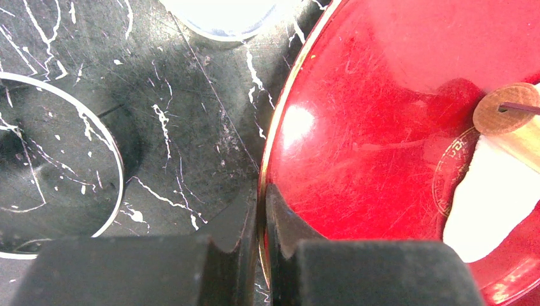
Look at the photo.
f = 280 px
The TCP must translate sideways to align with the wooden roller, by 12.5 cm to the right.
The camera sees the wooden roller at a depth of 13.7 cm.
